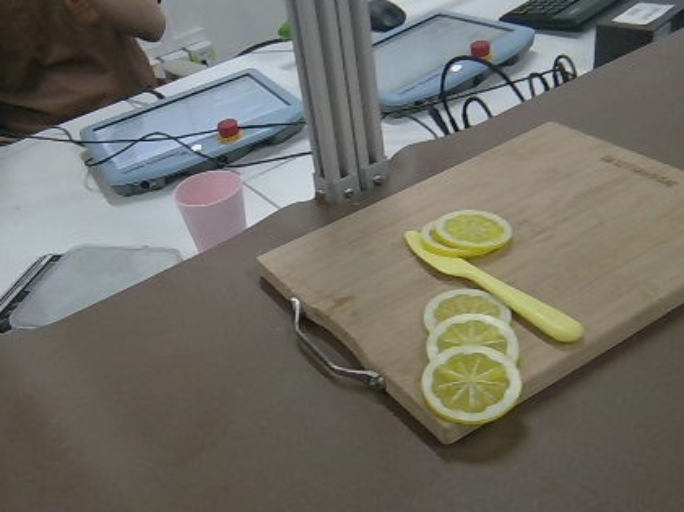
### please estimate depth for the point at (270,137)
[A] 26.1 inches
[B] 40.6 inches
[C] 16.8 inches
[B] 40.6 inches

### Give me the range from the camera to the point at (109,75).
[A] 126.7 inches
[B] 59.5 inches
[B] 59.5 inches

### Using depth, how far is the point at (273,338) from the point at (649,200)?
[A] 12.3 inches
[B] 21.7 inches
[A] 12.3 inches

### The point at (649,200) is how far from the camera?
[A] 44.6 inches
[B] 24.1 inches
[B] 24.1 inches

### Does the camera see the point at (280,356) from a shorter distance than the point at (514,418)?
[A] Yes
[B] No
[B] No

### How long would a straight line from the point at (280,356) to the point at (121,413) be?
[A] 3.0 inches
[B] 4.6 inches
[B] 4.6 inches

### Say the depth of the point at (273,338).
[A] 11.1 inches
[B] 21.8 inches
[B] 21.8 inches

